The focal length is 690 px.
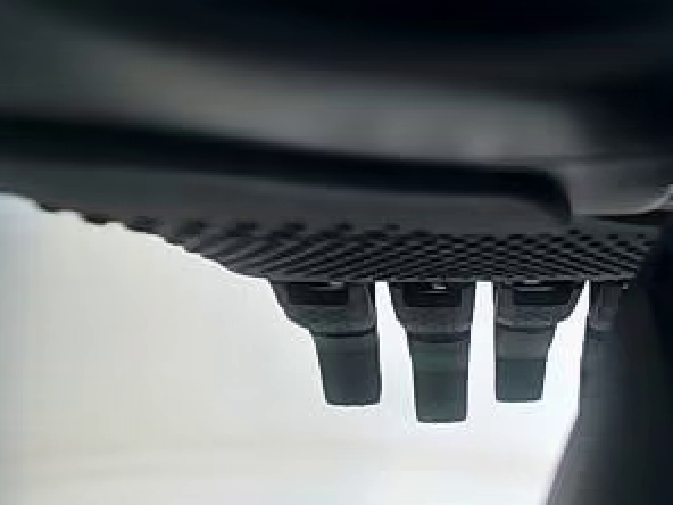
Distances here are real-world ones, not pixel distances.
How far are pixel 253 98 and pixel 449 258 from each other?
3.2 cm

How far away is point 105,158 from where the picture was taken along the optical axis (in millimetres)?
69

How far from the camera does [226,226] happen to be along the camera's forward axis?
0.08 metres

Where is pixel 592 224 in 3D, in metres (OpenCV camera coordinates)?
(0.027, -0.003, 0.071)

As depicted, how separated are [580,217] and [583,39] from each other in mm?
22

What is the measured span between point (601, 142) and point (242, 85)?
30 millimetres

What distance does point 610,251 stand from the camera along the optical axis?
3.04 inches

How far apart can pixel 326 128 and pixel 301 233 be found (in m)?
0.02

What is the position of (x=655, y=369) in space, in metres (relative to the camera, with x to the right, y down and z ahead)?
(0.029, 0.010, 0.059)

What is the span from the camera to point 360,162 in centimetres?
6.4

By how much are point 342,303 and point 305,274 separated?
0.03 m

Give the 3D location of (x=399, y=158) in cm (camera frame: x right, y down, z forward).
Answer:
(0.6, -0.8, 6.3)

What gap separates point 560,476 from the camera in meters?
0.07

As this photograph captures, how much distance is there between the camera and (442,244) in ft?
0.26

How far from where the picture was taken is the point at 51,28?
0.06 m

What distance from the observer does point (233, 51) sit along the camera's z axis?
6.0cm

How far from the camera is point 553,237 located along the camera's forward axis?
7.5cm
